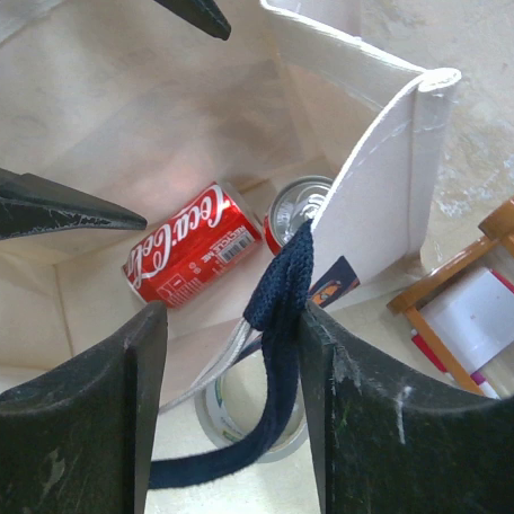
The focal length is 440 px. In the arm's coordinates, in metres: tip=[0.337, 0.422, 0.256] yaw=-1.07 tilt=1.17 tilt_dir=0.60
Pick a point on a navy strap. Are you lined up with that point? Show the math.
Navy strap: pixel (277, 302)
Going straight down, the gripper lands at: (297, 351)
Offset right in the image: about 0.019 m (measured parallel to the ground, though from here the point appears left of the landing spot)
Offset up in the image: about -0.001 m
Image right, in the arm's axes = (cos(yaw), sin(yaw)) = (cos(-1.07), sin(-1.07)) = (0.480, -0.877)
Image up, in the arm's axes = (-sin(yaw), cos(yaw)) = (0.877, 0.480)
Move = offset right * image right + offset up * image up = 0.019 * (0.480, -0.877) + (-0.001) * (0.877, 0.480) = (0.008, -0.017) m
New position = tip + move = (0.337, 0.422) + (0.008, -0.017) = (0.345, 0.405) m
Distance to move = sqrt(0.008^2 + (-0.017)^2) = 0.019 m
Lined up (within 0.02 m)? 0.019 < 0.02, so yes
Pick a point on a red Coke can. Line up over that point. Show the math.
Red Coke can: pixel (200, 244)
Going straight down, the gripper lands at: (297, 351)
Offset right in the image: about -0.066 m
Offset up in the image: about 0.079 m
Image right, in the arm's axes = (cos(yaw), sin(yaw)) = (cos(-1.07), sin(-1.07)) = (0.480, -0.877)
Image up, in the arm's axes = (-sin(yaw), cos(yaw)) = (0.877, 0.480)
Move = offset right * image right + offset up * image up = -0.066 * (0.480, -0.877) + 0.079 * (0.877, 0.480) = (0.038, 0.096) m
New position = tip + move = (0.337, 0.422) + (0.038, 0.096) = (0.375, 0.518) m
Distance to move = sqrt(0.038^2 + 0.096^2) = 0.103 m
Lined up to begin with (within 0.02 m)? 0.103 >= 0.02, so no
